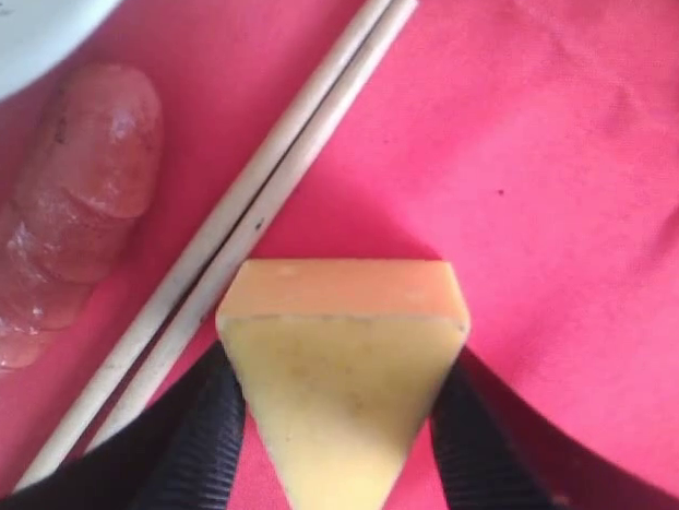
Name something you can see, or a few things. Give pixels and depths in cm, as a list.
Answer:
- yellow cheese wedge (343,363): 10.8 cm
- chopsticks (262,209): 13.4 cm

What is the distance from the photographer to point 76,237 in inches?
4.66

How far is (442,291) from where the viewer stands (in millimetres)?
115

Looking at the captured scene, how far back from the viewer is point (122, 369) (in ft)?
0.50

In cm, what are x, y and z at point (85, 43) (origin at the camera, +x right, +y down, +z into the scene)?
(-6.0, -5.0, 12.6)

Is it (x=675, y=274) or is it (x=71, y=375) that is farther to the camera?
(x=71, y=375)

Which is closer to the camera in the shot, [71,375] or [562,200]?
[562,200]

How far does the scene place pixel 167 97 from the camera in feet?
0.42

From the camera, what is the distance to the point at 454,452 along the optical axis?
0.340 feet

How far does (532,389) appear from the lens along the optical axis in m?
0.14

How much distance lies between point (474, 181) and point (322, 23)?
2.00 inches

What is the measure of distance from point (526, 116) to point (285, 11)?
6.0 centimetres

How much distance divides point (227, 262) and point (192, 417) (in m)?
0.06

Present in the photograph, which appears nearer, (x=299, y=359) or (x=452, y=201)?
(x=299, y=359)

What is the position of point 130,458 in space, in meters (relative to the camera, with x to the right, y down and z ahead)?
(-0.029, 0.028, 0.077)

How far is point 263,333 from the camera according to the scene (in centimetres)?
10.7

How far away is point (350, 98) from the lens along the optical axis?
0.407ft
